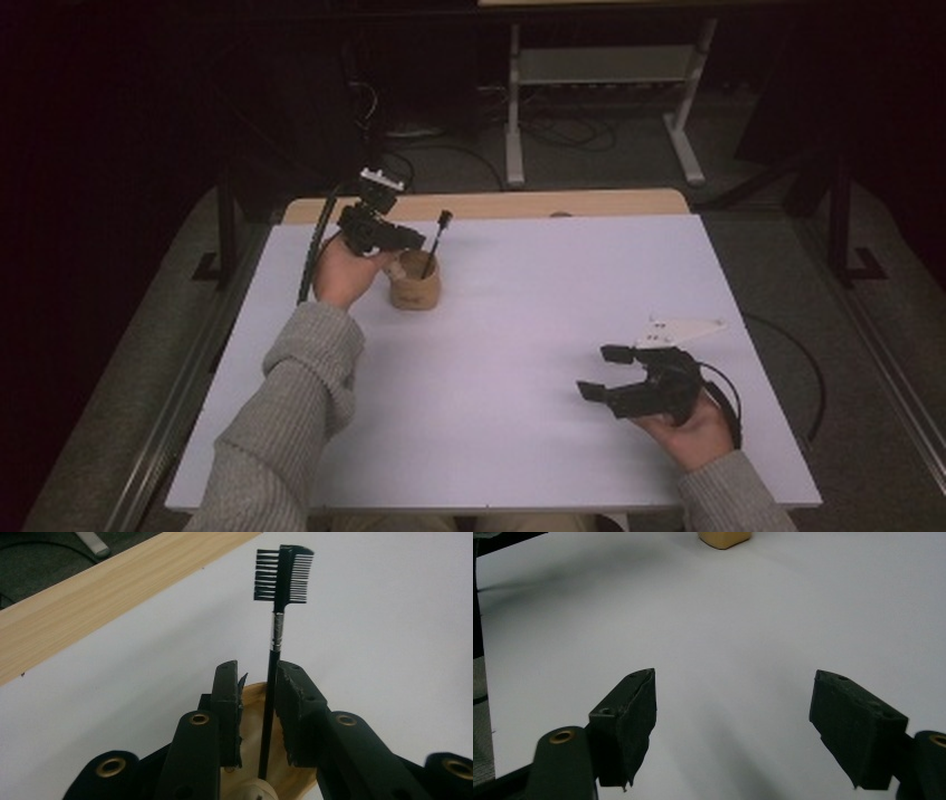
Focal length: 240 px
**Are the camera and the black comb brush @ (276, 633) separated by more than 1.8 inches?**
yes

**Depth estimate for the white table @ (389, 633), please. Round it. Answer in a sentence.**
It's about 10 inches away.

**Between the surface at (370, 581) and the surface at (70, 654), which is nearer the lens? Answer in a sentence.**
The surface at (70, 654) is the nearer one.

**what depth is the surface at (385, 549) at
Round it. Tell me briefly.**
About 13 inches.

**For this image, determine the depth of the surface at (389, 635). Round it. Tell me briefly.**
Somewhere near 10 inches.

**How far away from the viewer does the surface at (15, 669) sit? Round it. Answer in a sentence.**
The camera is 9 inches from the surface at (15, 669).

